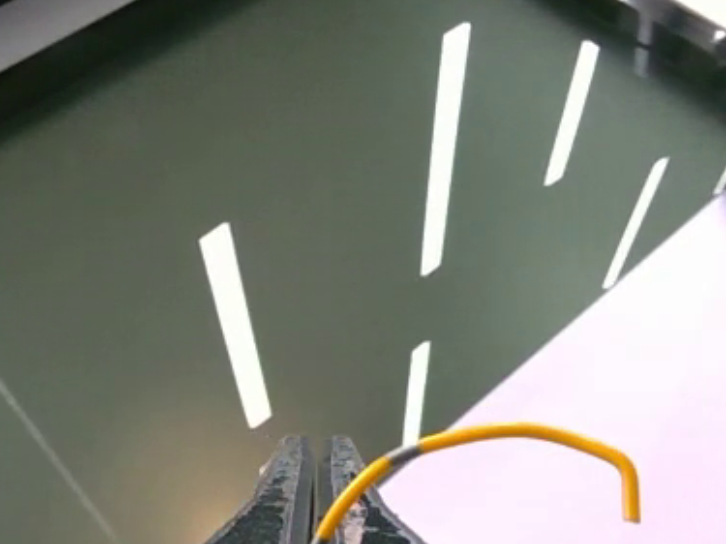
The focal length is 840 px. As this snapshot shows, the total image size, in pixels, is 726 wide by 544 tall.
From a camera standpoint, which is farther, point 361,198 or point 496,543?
point 361,198

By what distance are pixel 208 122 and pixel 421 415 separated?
21.38 inches

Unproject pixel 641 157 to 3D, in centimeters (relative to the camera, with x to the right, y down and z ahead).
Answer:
(40.9, -16.6, 126.9)

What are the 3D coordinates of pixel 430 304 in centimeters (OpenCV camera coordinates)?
(8.6, 4.4, 109.4)

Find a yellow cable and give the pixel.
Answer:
[523, 432]

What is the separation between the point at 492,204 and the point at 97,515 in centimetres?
66.8

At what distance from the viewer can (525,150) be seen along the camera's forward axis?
49.46 inches

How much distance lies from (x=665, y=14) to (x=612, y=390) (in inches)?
31.63

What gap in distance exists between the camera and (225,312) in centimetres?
106.2

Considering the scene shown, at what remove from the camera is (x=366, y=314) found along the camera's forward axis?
107.9 cm

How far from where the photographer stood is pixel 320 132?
1.245 metres

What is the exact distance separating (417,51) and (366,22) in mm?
100

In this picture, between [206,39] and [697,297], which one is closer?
[697,297]

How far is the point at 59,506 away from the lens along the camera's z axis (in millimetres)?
910

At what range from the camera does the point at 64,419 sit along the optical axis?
0.967 m

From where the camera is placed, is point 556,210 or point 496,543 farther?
point 556,210

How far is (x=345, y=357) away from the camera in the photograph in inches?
40.95

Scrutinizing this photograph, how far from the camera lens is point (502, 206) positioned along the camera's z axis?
119.6 centimetres
